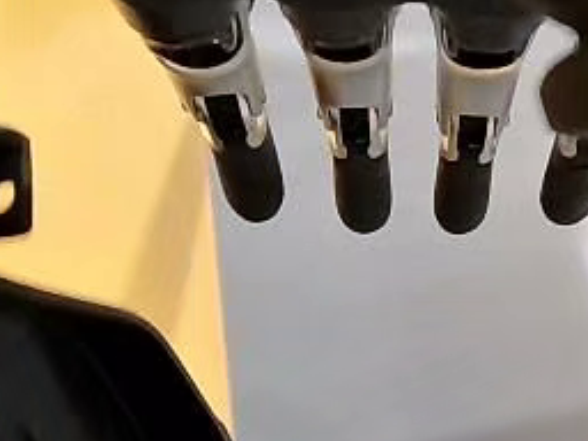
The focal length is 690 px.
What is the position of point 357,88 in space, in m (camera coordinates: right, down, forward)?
(0.013, -0.026, 0.144)

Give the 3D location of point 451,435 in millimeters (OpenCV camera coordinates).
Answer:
(133, 184, 570)

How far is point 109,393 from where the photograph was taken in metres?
0.209

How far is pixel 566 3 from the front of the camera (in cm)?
6.2

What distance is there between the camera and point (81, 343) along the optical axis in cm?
20.5

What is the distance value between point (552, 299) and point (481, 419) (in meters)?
0.136

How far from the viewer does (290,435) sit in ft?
1.958

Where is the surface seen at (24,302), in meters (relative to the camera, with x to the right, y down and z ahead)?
(-0.067, 0.022, 0.194)

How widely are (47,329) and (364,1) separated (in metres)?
0.136

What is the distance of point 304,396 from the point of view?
614 millimetres

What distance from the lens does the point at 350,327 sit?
64.1 cm

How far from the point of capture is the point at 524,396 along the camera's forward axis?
0.576 meters

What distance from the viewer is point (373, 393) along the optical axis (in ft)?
1.979

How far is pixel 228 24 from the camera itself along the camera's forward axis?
12.6 cm
